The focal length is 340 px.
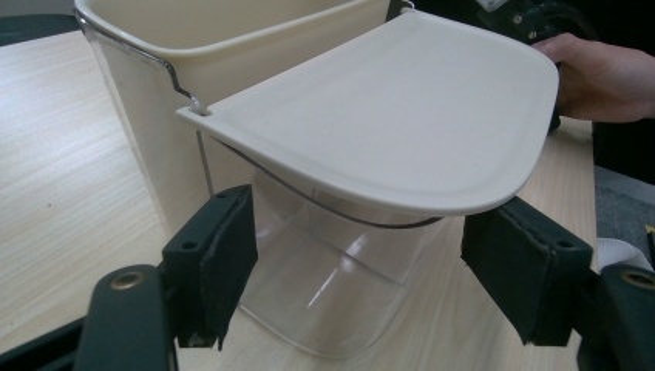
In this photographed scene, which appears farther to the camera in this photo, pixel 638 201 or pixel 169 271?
pixel 638 201

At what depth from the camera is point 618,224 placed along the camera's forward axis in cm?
119.5

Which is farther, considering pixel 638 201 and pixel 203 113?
pixel 638 201

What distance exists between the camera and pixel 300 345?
171 millimetres

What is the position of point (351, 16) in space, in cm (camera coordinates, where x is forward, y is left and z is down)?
(15.0, -1.1, -7.6)

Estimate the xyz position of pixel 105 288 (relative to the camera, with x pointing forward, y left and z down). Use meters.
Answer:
(0.061, 0.040, 0.019)

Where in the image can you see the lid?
(386, 116)

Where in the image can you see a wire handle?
(173, 76)

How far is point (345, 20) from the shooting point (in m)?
0.15

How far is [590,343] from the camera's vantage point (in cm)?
6.4

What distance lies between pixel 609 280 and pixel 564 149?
344 mm

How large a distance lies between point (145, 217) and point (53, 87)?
0.22 metres

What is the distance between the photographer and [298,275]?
0.20m

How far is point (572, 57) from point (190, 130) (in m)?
0.31

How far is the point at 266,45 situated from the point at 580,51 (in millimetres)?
278

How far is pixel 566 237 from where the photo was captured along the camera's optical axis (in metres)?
0.07

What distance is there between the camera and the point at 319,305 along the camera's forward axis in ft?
0.62

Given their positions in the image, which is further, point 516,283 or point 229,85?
point 229,85

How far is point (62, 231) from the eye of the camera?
205mm
